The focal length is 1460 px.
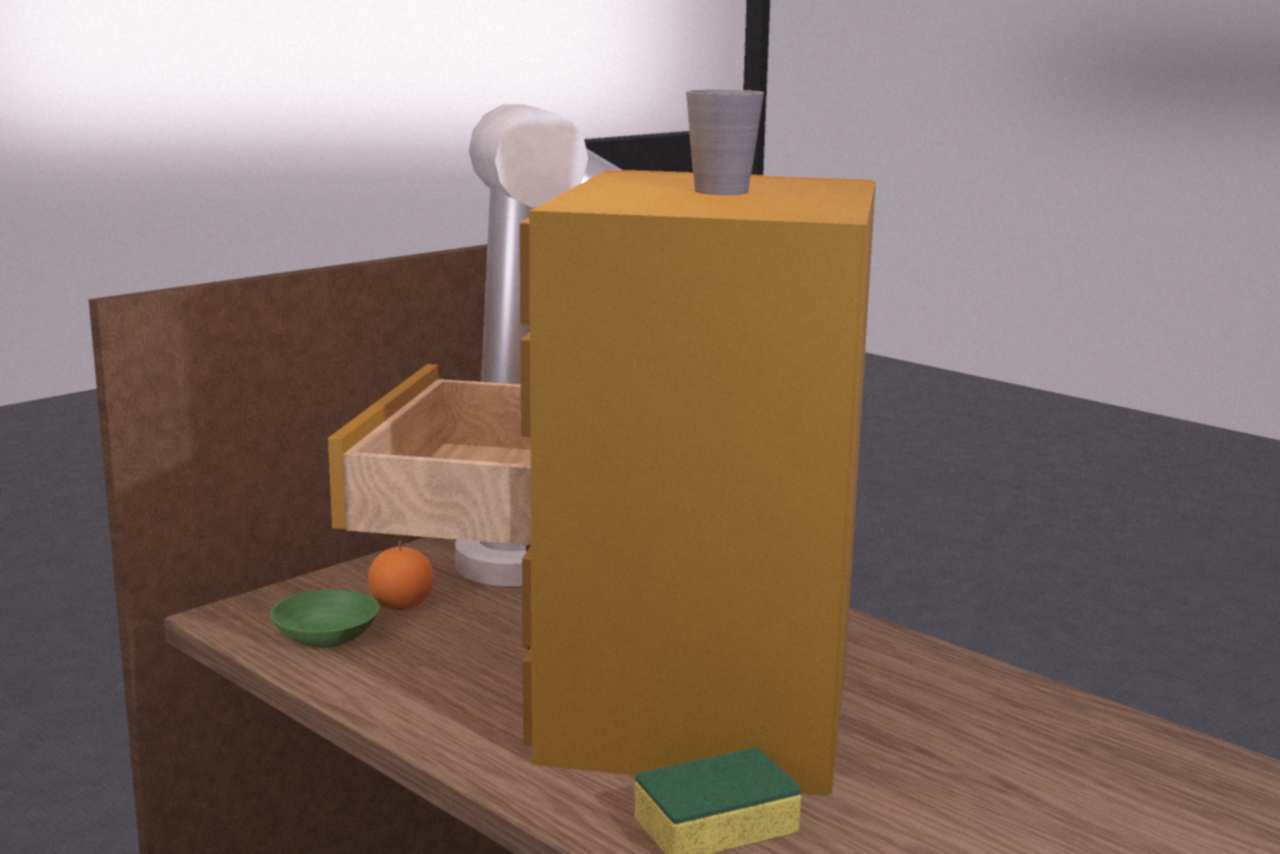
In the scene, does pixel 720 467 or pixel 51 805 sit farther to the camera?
pixel 51 805

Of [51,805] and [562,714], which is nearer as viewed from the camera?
[562,714]

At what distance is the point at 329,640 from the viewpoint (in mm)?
1466

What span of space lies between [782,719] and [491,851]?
1.020m

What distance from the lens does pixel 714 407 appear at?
45.39 inches

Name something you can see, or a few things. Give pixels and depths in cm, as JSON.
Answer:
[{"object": "sponge", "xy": [717, 803], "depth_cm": 114.0}, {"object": "cup", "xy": [723, 138], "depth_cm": 122.6}]

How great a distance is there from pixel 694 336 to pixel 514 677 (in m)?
0.464

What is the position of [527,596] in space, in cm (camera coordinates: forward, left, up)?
(124.3, 9.6, -14.5)

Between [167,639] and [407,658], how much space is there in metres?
0.286

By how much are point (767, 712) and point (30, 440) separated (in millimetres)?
4491

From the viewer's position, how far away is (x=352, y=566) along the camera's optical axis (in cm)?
170.5

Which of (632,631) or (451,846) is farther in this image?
(451,846)

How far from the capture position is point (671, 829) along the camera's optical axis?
1124 millimetres

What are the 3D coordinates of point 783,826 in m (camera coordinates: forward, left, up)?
(1.166, -0.115, -0.319)

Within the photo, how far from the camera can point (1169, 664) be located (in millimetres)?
3521

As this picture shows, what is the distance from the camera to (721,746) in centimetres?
123.5

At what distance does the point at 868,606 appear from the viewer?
12.559 ft

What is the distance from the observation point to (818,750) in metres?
1.220
